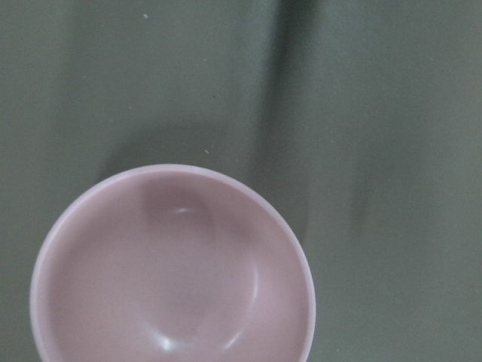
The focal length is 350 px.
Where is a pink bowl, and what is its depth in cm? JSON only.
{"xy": [169, 264], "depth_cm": 21.0}
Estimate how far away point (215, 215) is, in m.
0.206
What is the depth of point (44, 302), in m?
0.169
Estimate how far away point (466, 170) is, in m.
0.207
